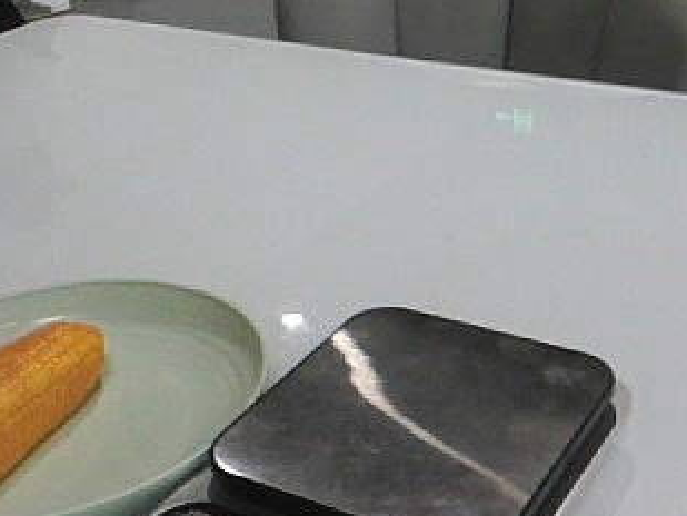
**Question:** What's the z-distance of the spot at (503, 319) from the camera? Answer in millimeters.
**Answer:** 594 millimeters

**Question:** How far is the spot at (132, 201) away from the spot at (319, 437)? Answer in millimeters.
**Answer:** 368 millimeters

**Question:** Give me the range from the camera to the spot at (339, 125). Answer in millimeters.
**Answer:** 876 millimeters

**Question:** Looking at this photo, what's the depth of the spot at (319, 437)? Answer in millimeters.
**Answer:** 449 millimeters

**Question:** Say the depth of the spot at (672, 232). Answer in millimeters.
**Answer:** 670 millimeters

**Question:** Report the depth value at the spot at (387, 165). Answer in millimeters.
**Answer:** 796 millimeters

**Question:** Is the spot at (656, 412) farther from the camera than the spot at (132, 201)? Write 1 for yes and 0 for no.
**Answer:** 0

